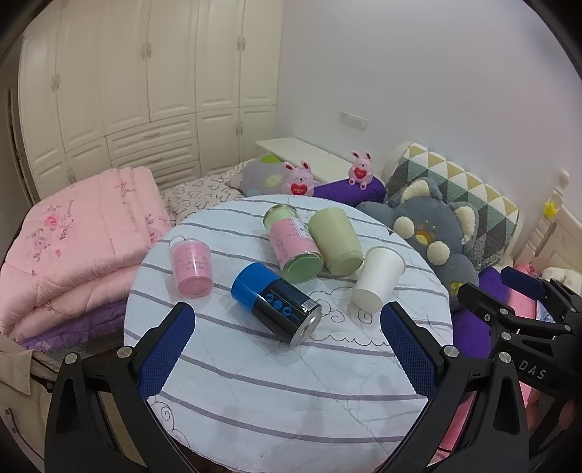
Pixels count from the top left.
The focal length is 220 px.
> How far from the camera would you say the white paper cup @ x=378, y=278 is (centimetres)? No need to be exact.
30 centimetres
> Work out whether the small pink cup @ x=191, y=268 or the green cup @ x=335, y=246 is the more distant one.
the green cup
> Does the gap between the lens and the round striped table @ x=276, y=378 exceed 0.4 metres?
no
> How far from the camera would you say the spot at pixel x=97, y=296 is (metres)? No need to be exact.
0.55 metres
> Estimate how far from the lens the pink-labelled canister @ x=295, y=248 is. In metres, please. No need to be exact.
0.32 metres
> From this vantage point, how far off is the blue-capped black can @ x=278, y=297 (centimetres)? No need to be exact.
26 centimetres
